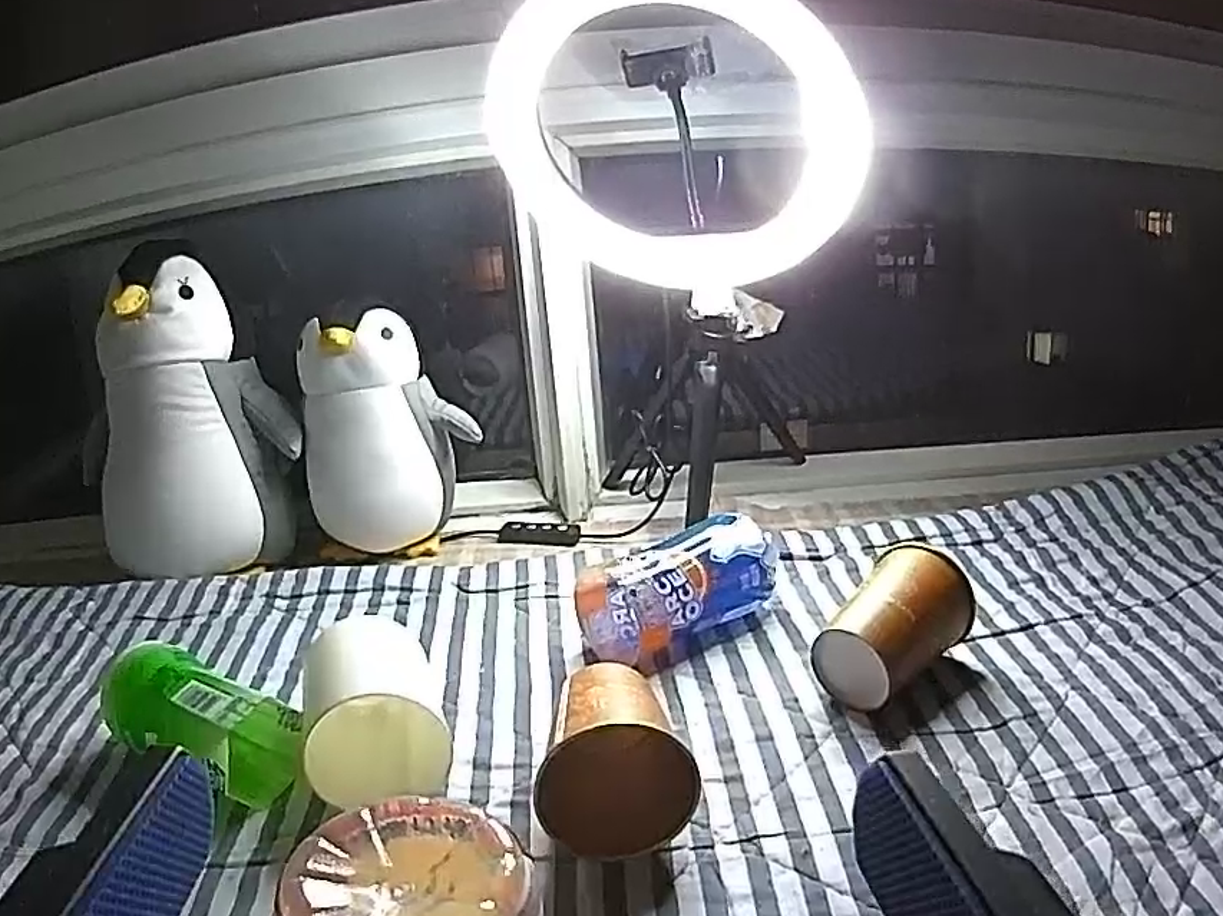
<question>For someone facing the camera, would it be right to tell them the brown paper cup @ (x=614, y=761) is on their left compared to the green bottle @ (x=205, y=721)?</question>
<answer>Yes.</answer>
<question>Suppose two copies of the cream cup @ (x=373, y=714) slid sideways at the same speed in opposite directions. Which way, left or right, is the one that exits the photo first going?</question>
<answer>Left.</answer>
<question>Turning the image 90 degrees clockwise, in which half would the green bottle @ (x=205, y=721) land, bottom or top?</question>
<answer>Top.</answer>
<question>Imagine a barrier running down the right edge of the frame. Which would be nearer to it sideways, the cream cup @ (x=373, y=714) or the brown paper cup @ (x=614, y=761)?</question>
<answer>The brown paper cup.</answer>
